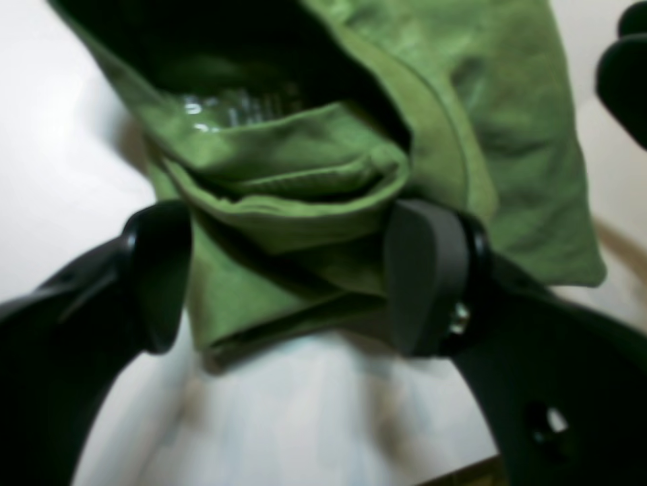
[request] Which of the surface at [48, 378] and the surface at [226, 114] is the camera farther from? Answer in a sentence.
[reply] The surface at [226, 114] is farther.
[request] With the surface at [470, 235] as zero, what's the depth of the surface at [514, 198]? [mm] Tell me briefly.
[reply] 76 mm farther.
[request] Which is nearest the camera out of the surface at [236, 195] and the surface at [302, 433]? Tell me briefly.
[reply] Looks like the surface at [236, 195].
[request] Distance of the surface at [378, 385] from the lens? [mm] Tell me briefly.
[reply] 175 mm, roughly.
[request] Estimate how far the surface at [514, 198] lies from the surface at [378, 385] in the physical scene. [mm] Tell me briefly.
[reply] Approximately 102 mm.
